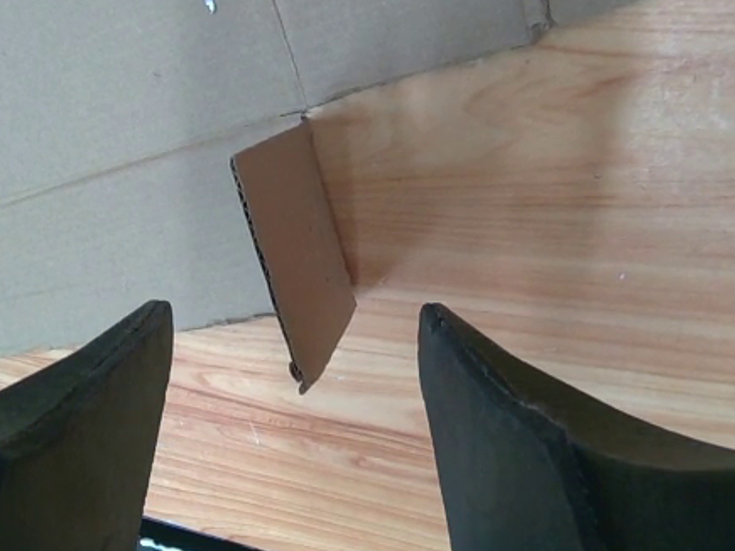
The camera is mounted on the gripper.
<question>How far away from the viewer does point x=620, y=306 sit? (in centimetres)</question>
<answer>18.4 centimetres.</answer>
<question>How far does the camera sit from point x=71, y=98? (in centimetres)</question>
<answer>19.9 centimetres.</answer>
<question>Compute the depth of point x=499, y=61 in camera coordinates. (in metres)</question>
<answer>0.165 metres.</answer>
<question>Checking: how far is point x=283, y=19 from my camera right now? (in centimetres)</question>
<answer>17.3 centimetres.</answer>
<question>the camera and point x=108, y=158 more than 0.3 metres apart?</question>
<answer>No.</answer>
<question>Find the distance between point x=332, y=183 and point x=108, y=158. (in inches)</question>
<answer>3.0 inches.</answer>
